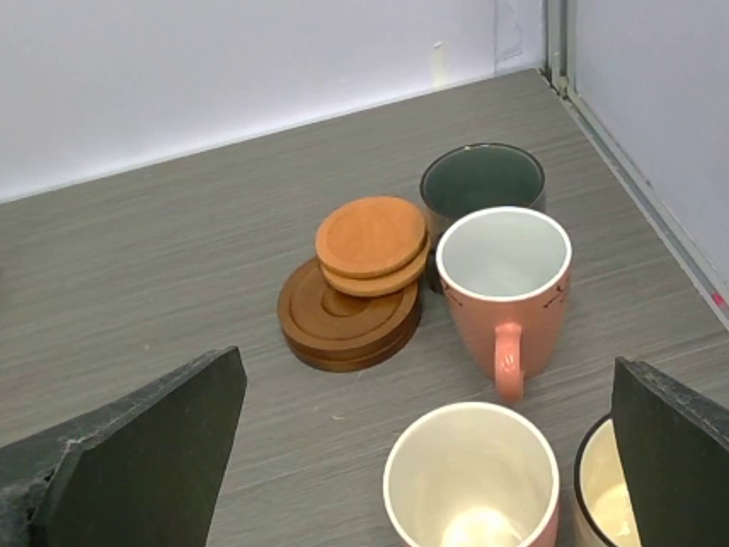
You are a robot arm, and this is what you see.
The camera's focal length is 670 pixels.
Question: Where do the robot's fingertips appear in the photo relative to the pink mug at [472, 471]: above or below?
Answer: Above

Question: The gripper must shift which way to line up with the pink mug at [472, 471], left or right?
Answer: Right

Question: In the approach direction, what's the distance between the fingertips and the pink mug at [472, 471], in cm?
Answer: 7.4 cm

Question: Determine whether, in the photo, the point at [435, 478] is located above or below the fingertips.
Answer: Below

